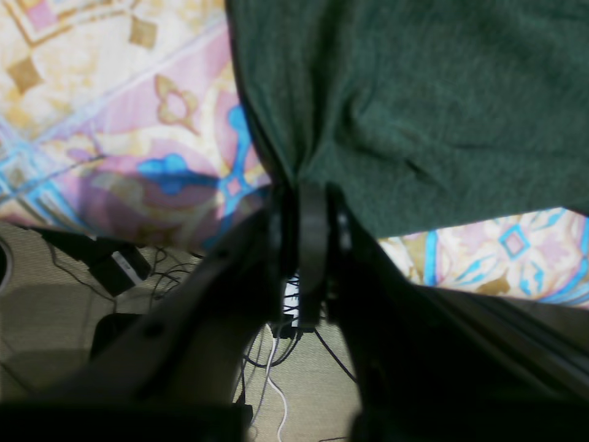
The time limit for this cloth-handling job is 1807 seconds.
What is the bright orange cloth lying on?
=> The cloth is dark green, not orange.
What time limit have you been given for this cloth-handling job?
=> The time limit for this job is 1807 seconds.
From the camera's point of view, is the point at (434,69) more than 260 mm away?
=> no
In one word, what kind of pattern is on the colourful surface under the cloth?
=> Floral
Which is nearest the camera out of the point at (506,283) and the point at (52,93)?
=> point at (52,93)
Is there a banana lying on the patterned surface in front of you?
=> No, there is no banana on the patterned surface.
